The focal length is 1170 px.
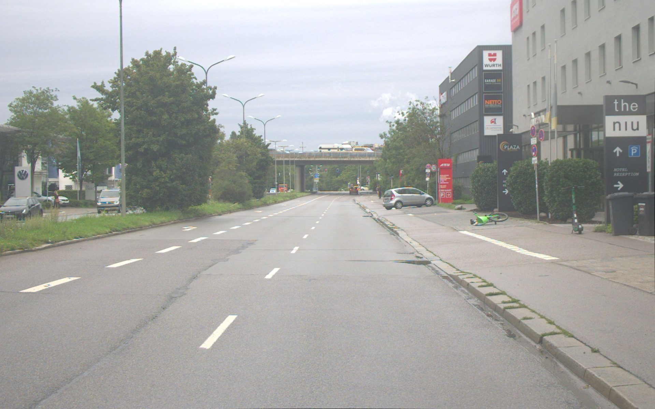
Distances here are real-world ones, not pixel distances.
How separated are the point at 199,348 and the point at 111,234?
26.0 metres

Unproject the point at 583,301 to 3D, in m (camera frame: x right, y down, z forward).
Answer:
(3.15, 1.23, 14.27)

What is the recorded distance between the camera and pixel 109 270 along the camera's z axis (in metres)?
21.7

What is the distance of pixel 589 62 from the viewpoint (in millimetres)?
60308

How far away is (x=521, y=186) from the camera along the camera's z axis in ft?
163

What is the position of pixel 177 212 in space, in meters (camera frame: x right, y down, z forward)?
(-6.92, 0.58, 54.90)

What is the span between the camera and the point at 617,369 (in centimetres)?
913

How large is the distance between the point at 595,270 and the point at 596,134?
41.6 metres

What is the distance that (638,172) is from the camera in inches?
1231

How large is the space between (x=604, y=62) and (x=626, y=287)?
4300cm

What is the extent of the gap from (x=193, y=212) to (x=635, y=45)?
71.3ft

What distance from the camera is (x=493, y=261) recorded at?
23308 mm

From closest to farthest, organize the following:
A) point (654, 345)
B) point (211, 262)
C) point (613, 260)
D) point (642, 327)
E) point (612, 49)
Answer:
point (654, 345) < point (642, 327) < point (613, 260) < point (211, 262) < point (612, 49)

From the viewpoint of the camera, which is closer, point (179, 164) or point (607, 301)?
point (607, 301)

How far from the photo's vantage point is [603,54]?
56.9 m

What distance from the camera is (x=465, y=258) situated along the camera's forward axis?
2562 centimetres

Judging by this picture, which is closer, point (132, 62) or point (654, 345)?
point (654, 345)

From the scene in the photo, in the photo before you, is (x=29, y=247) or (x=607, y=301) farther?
(x=29, y=247)

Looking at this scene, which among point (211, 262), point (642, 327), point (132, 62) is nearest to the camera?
point (642, 327)

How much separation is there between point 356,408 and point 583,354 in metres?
2.65

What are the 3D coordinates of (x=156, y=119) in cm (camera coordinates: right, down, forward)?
(-813, -388, 5639)

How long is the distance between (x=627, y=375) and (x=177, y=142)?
162ft

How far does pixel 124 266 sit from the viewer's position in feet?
76.1
